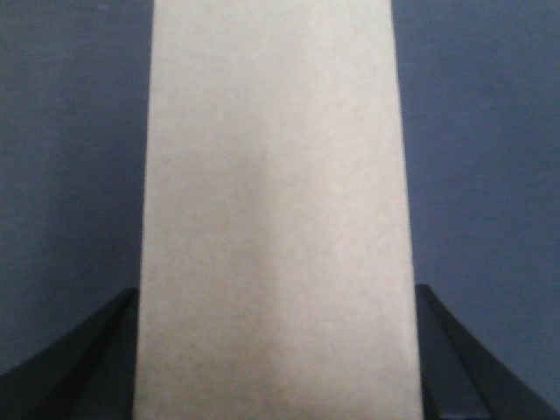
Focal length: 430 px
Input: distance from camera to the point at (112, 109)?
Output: 11.3in
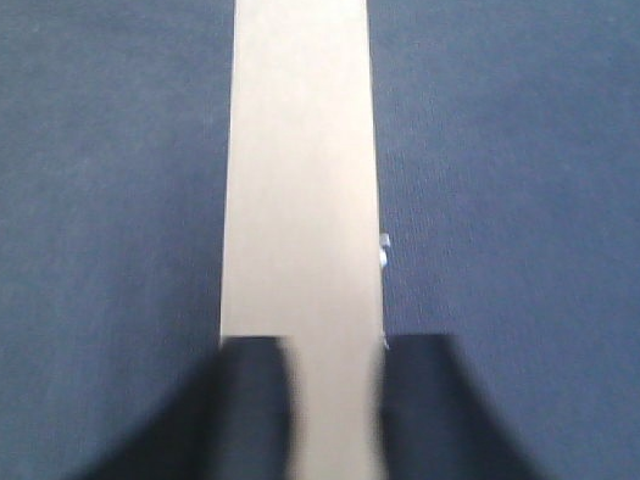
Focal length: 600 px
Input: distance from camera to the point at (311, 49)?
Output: 7.7in
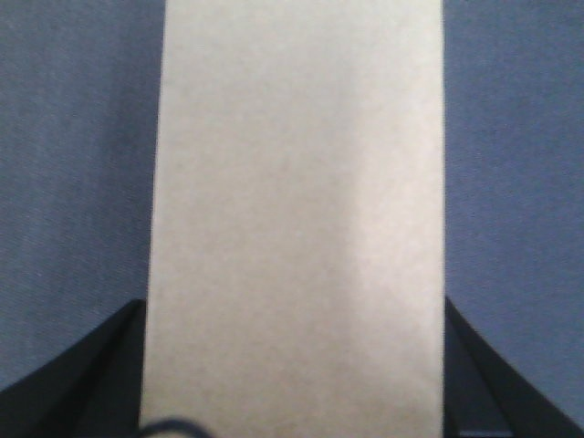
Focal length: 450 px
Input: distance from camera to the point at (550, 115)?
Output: 9.6in
